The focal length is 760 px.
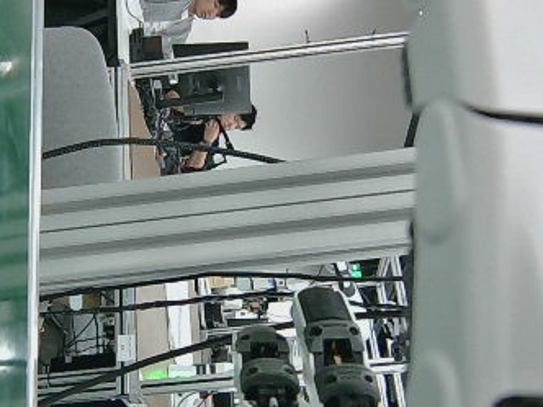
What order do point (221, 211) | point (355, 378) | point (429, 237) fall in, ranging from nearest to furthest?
point (429, 237) → point (355, 378) → point (221, 211)

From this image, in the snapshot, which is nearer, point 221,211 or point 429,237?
point 429,237

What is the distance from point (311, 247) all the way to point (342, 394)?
0.253 m

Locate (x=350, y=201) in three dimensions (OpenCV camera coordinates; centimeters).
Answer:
(4.8, -0.1, 46.9)

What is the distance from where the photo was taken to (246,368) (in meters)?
0.232

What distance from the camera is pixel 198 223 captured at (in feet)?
1.519

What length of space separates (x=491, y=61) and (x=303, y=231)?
1.286 feet

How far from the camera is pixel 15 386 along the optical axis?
0.948 feet

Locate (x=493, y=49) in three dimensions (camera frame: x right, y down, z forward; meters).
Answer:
(0.021, -0.014, 0.074)

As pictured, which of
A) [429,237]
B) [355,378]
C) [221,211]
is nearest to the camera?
[429,237]

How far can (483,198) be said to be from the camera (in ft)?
0.230

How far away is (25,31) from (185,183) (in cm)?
14.8

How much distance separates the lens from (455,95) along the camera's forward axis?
0.074m

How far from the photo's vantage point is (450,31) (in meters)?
0.077

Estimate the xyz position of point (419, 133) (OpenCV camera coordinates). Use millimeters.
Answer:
(15, -7, 78)

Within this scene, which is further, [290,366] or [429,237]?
[290,366]

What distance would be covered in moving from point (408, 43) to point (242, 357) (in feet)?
0.562

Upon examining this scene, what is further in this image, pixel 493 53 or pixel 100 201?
pixel 100 201

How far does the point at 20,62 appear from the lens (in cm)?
34.5

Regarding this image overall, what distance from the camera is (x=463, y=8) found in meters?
0.077

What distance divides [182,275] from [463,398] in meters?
0.404

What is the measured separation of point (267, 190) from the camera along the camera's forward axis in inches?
18.62
